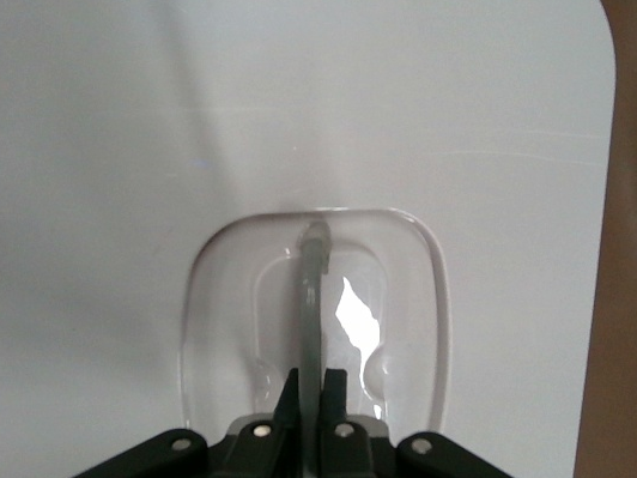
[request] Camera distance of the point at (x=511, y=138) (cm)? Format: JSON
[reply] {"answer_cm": 28.5}
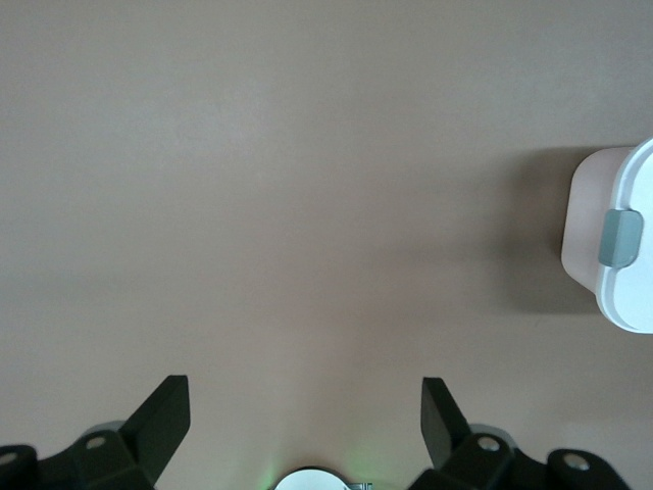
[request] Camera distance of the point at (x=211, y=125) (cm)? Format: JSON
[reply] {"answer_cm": 56.7}
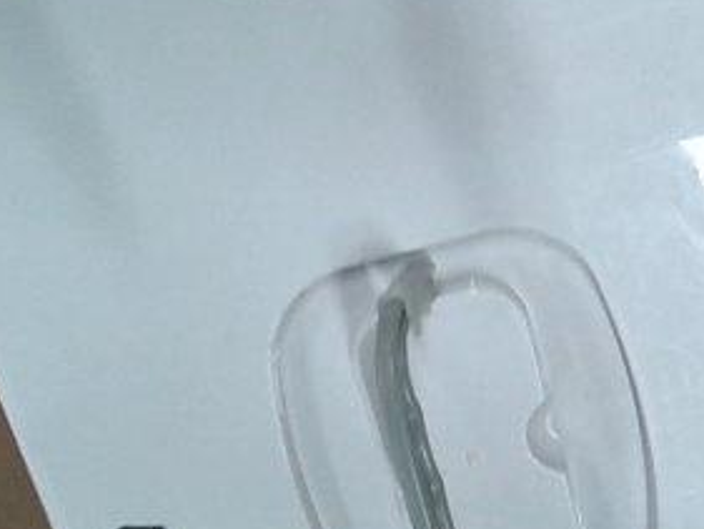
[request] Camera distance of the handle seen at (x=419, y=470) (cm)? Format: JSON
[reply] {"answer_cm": 26.7}
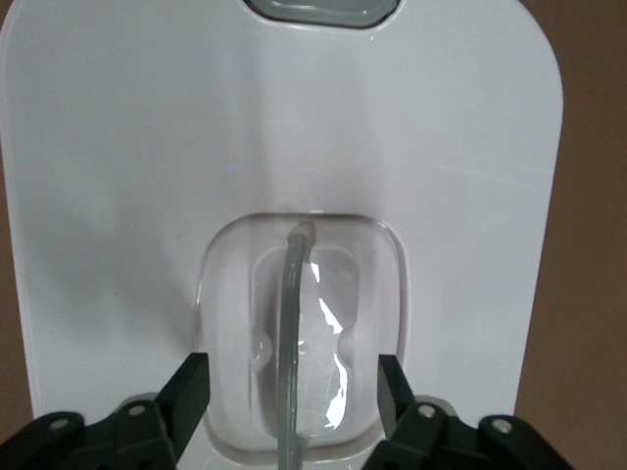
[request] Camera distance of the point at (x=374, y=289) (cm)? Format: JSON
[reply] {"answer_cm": 16.7}
